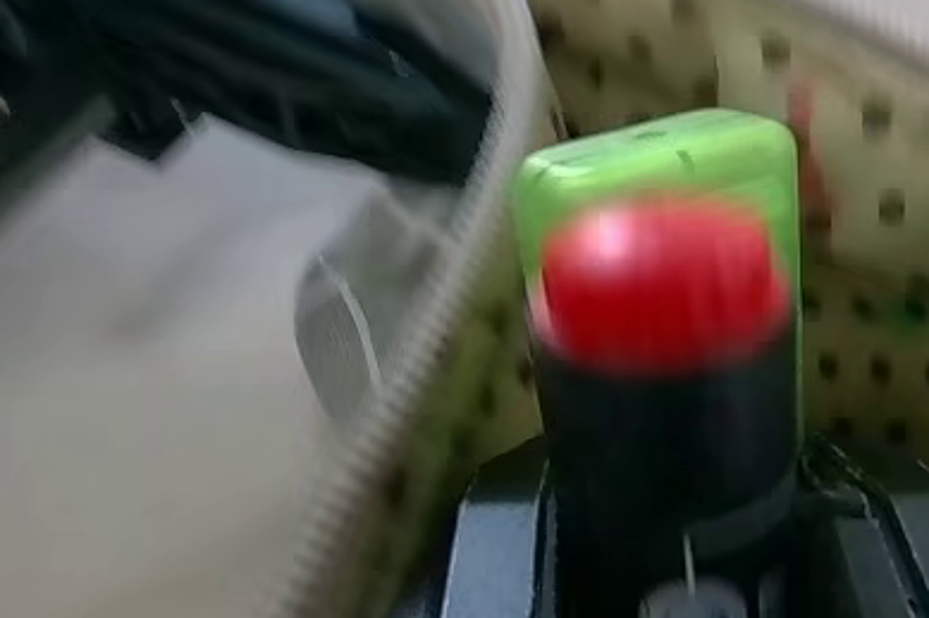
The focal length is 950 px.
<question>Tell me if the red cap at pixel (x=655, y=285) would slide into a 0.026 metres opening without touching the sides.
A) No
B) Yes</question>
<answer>B)</answer>
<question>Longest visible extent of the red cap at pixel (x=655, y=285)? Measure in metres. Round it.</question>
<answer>0.02 metres</answer>
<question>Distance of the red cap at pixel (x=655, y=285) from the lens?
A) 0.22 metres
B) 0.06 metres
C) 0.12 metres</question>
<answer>B)</answer>
